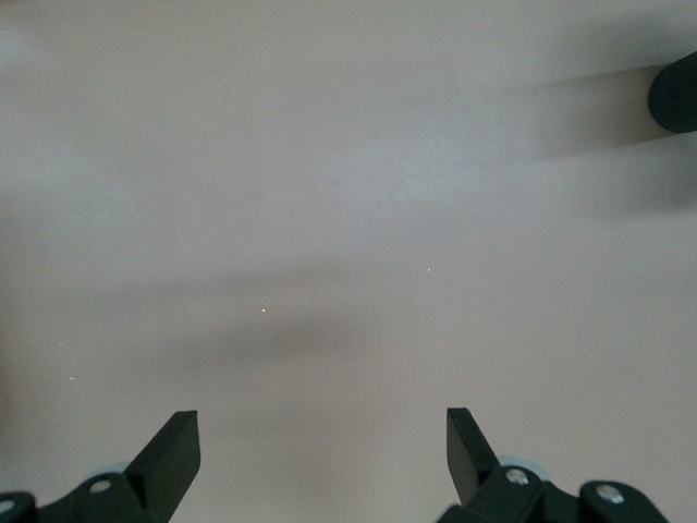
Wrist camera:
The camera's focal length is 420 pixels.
Operator: Between the spot at pixel (x=387, y=124) and the spot at pixel (x=162, y=483), what's closest to the camera? Tell me briefly.
Robot: The spot at pixel (x=162, y=483), it seems.
Operator: distance the spot at pixel (x=387, y=26) and the spot at pixel (x=272, y=452)
(in cm) Tell me briefly.
Robot: Best guess: 63.9 cm.
Operator: What depth would a depth sensor at the camera report for the spot at pixel (x=229, y=122) in cm? Tell me briefly.
Robot: Roughly 58.7 cm.
Operator: Is the spot at pixel (x=272, y=452) less than 140 cm away from where the picture was taken? Write 1 for yes and 0 for no.
Robot: 1
Operator: Measure the straight-line distance from the spot at pixel (x=162, y=483) to the spot at pixel (x=646, y=34). (in cm) Tell me briefly.
Robot: Straight line: 73.3 cm.
